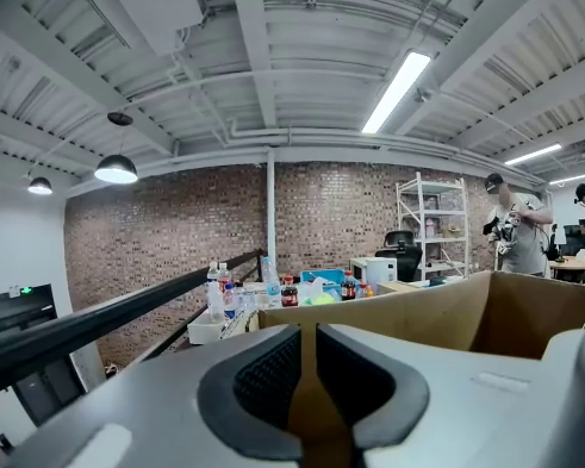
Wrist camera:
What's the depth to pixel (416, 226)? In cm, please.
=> 271.0cm
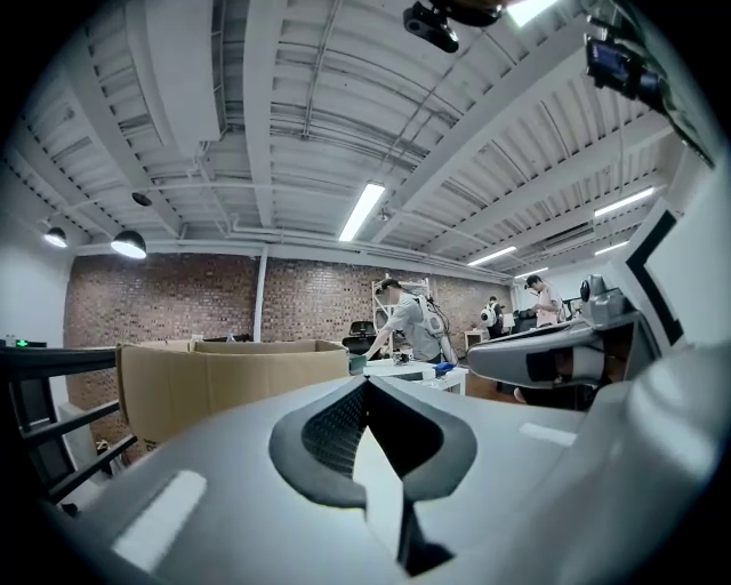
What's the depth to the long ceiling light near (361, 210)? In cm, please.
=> 185.3cm
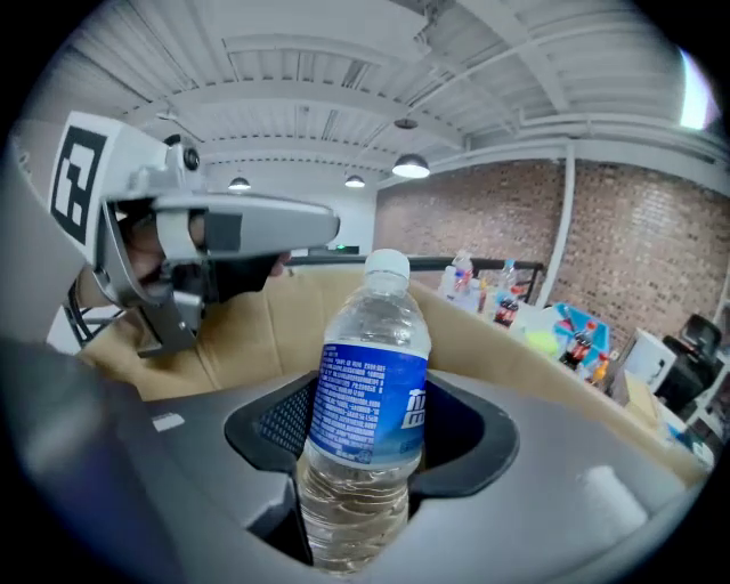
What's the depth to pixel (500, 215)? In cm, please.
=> 209.3cm
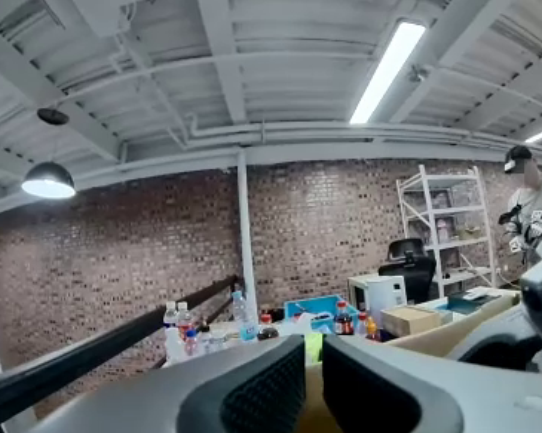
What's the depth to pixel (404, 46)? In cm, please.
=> 109.0cm
